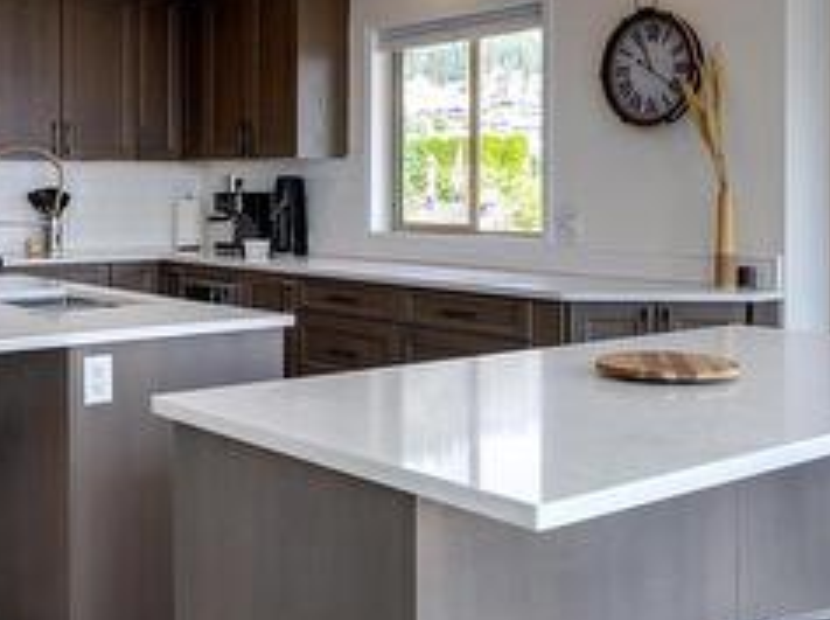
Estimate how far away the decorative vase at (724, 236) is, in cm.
416.0
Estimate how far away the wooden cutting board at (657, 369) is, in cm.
226.0
